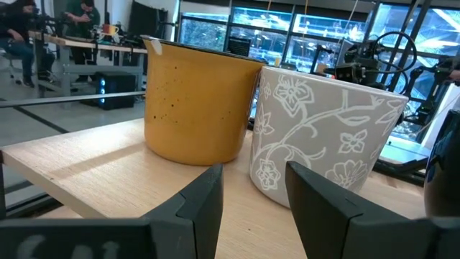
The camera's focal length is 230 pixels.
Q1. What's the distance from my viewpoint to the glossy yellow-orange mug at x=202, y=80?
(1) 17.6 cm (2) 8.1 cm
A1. 1

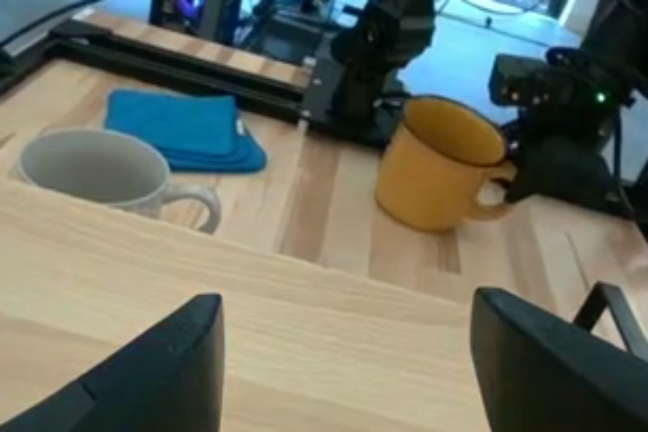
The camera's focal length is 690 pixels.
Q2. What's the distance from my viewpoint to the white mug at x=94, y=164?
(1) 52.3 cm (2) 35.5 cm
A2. 1

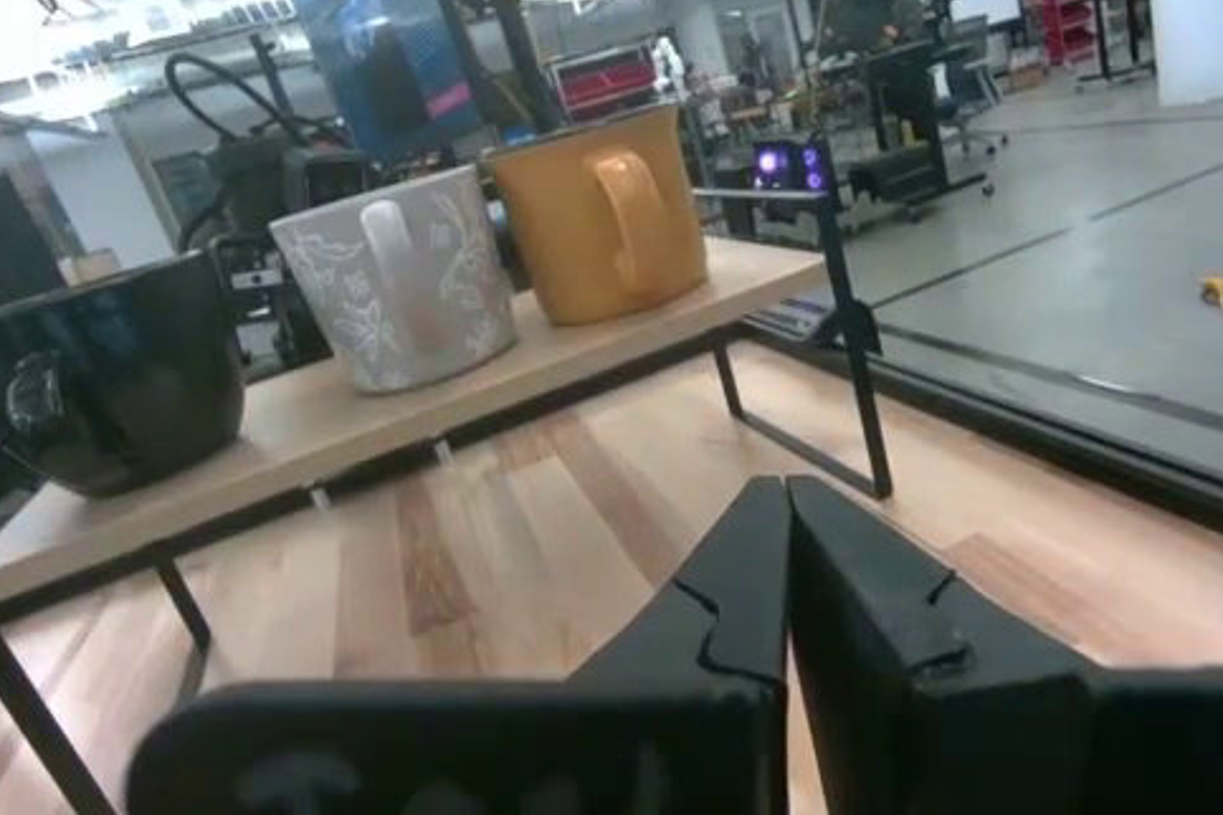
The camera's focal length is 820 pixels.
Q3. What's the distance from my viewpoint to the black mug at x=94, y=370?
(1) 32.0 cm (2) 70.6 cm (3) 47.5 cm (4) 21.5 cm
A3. 1

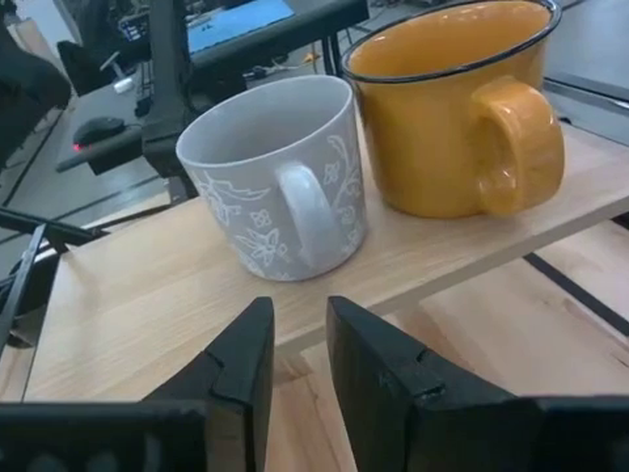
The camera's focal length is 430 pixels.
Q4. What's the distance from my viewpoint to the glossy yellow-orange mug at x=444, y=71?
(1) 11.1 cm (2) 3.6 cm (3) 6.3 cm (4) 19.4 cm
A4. 4

